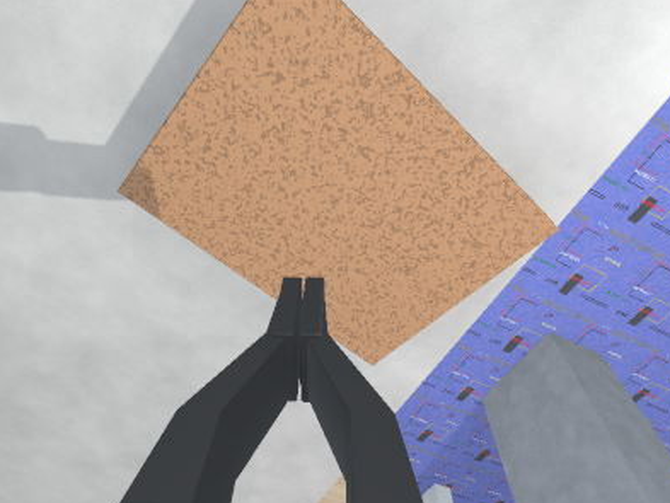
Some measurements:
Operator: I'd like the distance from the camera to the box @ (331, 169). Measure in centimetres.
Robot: about 18.4 cm
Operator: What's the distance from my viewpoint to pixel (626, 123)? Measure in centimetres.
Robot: about 19.0 cm
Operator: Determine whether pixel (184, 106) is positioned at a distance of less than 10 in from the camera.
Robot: yes
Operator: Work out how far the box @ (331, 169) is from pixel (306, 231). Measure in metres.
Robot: about 0.034 m
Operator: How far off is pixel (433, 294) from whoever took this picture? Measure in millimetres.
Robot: about 219 mm
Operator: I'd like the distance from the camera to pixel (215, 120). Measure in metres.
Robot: about 0.174 m
